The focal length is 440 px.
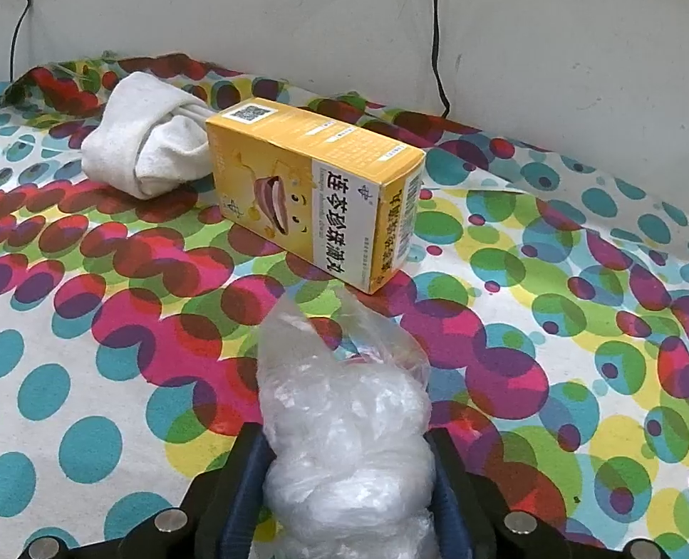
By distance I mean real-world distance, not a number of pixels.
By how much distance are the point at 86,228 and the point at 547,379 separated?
21.8cm

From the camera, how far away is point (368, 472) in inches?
3.41

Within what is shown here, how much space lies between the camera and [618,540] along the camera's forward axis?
0.320 ft

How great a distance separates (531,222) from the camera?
19.4 cm

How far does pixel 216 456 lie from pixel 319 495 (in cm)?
4.8

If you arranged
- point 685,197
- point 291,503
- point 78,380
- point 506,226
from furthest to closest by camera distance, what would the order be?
1. point 685,197
2. point 506,226
3. point 78,380
4. point 291,503

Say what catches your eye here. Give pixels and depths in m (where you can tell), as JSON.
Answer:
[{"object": "yellow medicine box", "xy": [316, 186], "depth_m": 0.147}, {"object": "crumpled clear plastic bag", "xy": [345, 450]}, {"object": "rolled white sock", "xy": [147, 144], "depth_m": 0.181}]

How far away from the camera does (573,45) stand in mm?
199

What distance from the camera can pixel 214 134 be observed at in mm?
165

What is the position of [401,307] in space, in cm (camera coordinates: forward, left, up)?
(16.2, -2.1, -1.1)

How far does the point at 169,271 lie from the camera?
173 millimetres

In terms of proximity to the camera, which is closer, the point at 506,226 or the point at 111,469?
the point at 111,469

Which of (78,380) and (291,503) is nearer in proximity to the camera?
(291,503)

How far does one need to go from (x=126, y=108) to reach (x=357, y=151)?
13.0cm

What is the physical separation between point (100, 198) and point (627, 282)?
10.75 inches

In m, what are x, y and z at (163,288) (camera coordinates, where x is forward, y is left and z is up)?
(0.166, 0.073, -0.002)

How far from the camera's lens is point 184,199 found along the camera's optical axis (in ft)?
0.686

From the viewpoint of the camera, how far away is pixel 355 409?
96 mm
